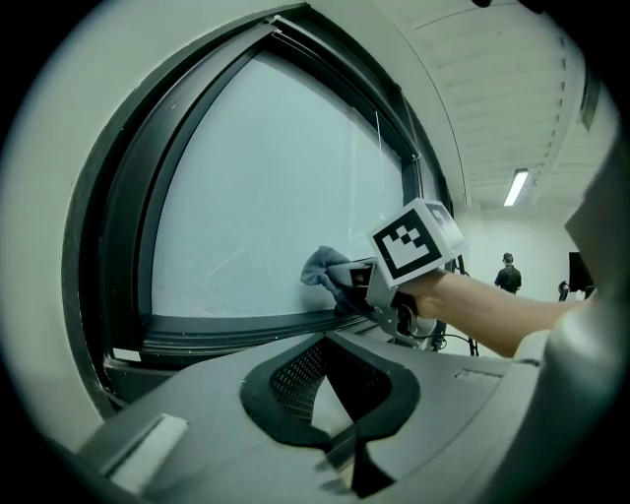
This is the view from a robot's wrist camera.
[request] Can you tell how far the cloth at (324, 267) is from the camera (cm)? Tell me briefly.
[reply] Roughly 26.3 centimeters.
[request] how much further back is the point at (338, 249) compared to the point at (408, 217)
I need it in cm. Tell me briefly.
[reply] Around 24.9 centimeters, I think.
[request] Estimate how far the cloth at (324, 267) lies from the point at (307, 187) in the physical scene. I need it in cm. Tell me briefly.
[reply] approx 18.3 centimeters
